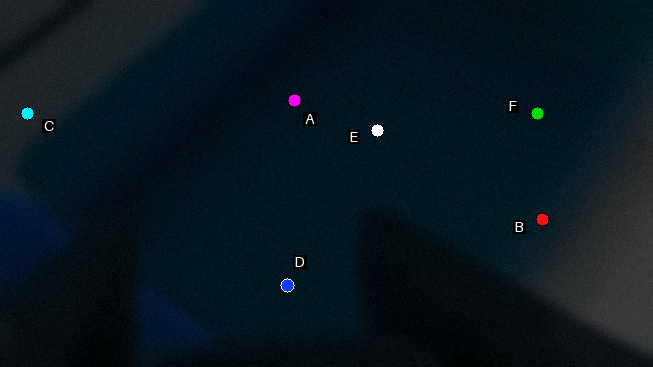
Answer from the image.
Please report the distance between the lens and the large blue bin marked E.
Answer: 15.7 inches
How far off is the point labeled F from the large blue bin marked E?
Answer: 2.9 inches
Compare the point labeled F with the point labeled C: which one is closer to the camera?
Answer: the point labeled F
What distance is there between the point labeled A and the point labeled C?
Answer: 59.9 inches
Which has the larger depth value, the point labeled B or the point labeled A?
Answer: the point labeled A
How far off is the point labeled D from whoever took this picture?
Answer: 13.5 inches
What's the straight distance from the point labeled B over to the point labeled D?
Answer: 4.4 inches
